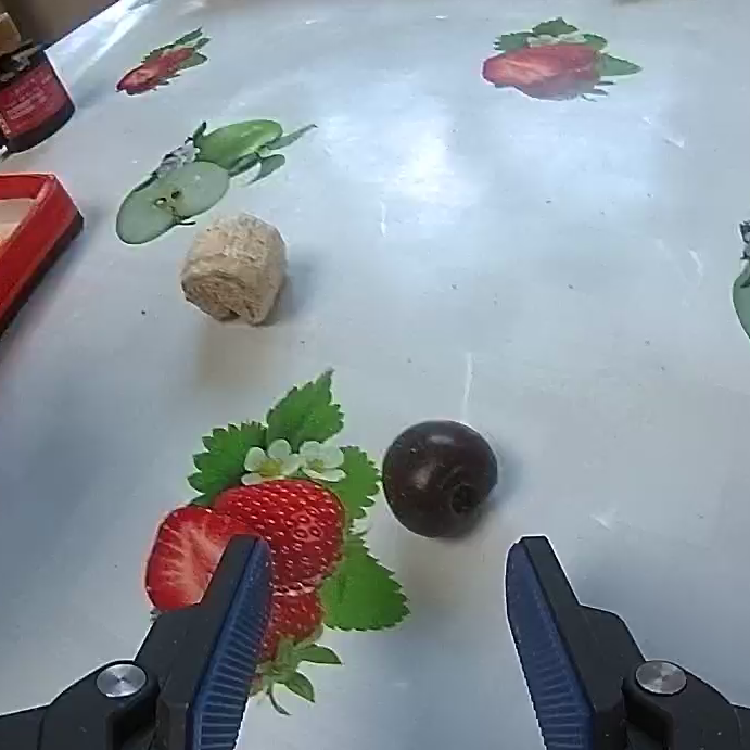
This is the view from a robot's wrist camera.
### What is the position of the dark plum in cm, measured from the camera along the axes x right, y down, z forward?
[1.2, 2.2, 15.0]

